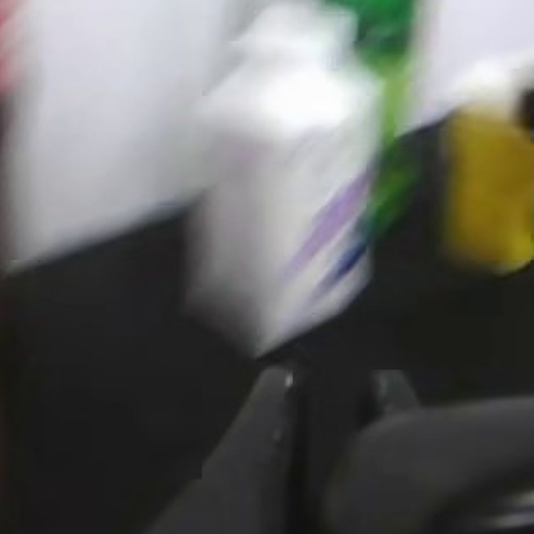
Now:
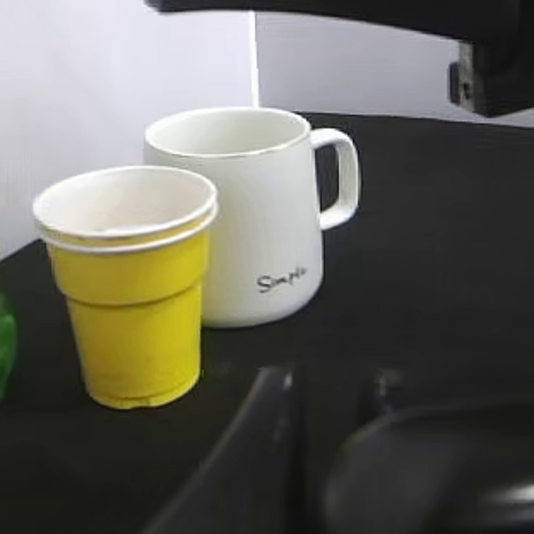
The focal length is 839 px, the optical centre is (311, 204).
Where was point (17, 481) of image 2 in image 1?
[403, 286]
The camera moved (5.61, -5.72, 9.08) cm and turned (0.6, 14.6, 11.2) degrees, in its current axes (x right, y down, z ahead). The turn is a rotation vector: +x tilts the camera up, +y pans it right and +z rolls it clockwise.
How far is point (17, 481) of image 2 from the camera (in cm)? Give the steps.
In image 1: (403, 286)
Lens distortion: small
Without the rotation = (403, 286) rotated by (-0.6, -14.6, -11.2) degrees = (205, 297)
Shift in x = 205 - 17 = 188 px
Pixels from centre = 205 - 311 = -106 px
Depth = (focal length * move right - pixels from centre * move ahead) / shift = (839 * 5.61 - (-106) * 9.08) / 188 = (4706.79 - (-962.48)) / 188 = 5669.27 / 188 = 30.2 cm
